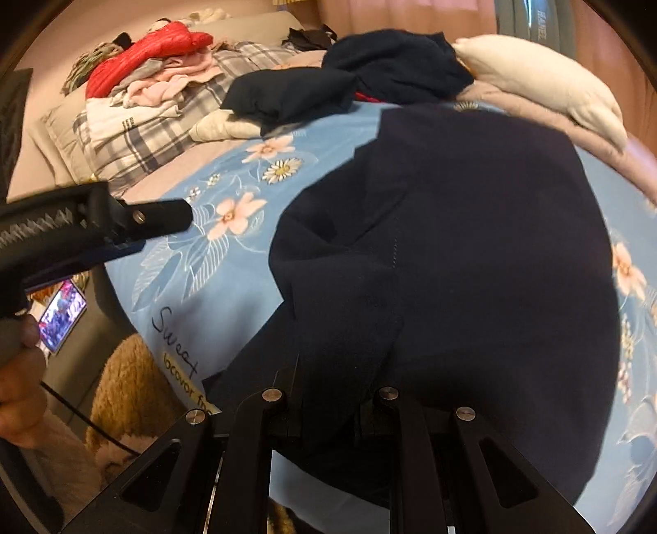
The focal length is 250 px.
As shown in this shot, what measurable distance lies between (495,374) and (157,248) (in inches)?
14.69

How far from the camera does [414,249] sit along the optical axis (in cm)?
11.6

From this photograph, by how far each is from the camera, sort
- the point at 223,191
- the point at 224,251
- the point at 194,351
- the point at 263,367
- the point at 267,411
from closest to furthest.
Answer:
1. the point at 267,411
2. the point at 263,367
3. the point at 194,351
4. the point at 224,251
5. the point at 223,191

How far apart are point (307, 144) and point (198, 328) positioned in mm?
355

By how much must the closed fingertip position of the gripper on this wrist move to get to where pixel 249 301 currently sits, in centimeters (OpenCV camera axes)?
(-6.8, -2.0, 8.2)

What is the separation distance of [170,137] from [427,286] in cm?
73.4

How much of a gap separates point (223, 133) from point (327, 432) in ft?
2.121

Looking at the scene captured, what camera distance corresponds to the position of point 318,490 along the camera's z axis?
11.8cm

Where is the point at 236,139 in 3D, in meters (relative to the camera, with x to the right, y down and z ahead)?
(-0.219, -0.341, 0.509)

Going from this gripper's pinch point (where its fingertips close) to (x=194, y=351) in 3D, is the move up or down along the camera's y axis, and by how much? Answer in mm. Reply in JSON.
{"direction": "down", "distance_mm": 23}

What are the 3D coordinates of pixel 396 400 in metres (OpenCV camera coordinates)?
(0.021, 0.037, 0.071)

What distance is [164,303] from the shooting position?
8.93 inches

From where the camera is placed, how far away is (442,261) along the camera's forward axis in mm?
108

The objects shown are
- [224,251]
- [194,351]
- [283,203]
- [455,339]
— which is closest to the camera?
[455,339]

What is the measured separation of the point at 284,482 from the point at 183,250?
10.59 inches

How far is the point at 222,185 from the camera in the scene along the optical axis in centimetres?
35.8

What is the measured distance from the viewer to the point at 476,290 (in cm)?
9.6

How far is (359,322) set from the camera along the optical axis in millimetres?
97

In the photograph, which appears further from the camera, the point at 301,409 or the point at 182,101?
the point at 182,101

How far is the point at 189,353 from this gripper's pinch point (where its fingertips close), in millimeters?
139

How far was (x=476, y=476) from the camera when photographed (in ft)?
0.134

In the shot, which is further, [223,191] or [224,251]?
[223,191]

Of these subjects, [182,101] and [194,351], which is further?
[182,101]

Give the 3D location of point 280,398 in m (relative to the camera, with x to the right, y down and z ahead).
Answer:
(-0.015, 0.037, 0.073)

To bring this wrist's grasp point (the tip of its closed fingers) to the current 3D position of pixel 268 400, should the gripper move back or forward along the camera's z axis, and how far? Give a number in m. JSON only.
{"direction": "back", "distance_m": 0.056}

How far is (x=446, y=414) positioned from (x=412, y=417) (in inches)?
0.58

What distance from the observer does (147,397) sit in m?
0.178
